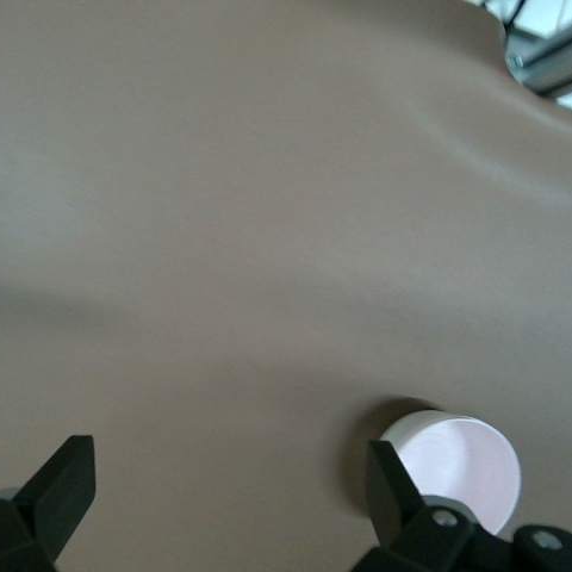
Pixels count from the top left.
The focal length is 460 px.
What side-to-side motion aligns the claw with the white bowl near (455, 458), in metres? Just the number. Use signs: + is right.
0.174
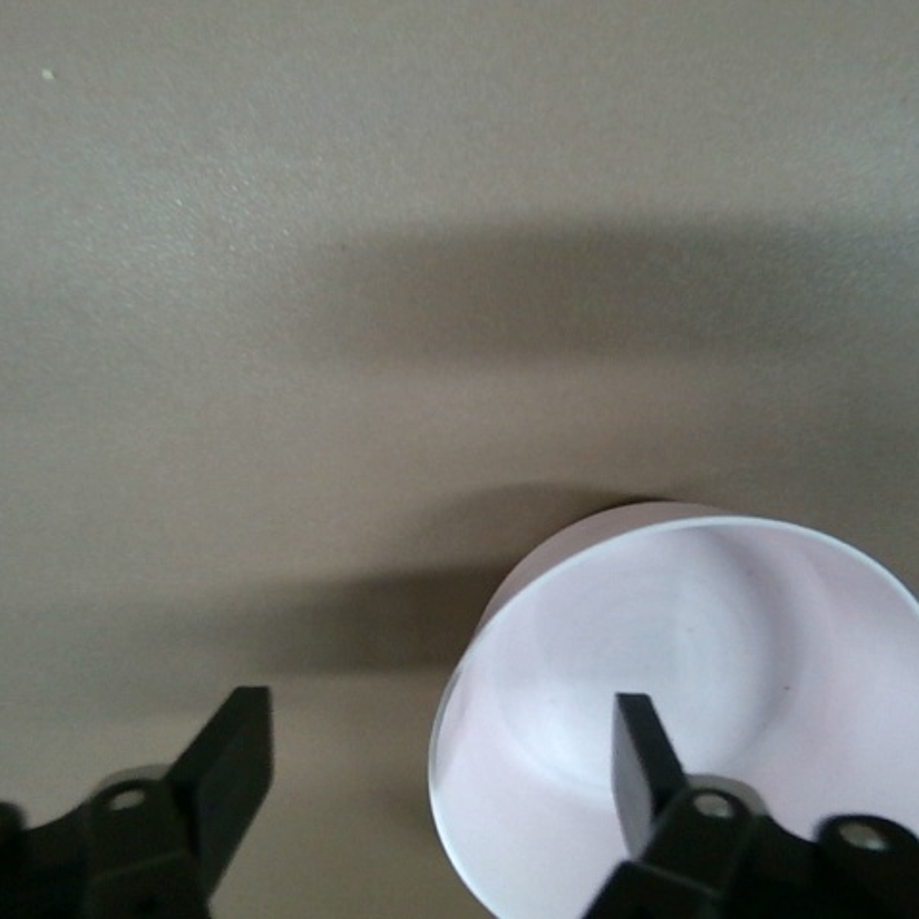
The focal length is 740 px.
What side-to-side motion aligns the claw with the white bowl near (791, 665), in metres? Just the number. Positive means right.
0.089
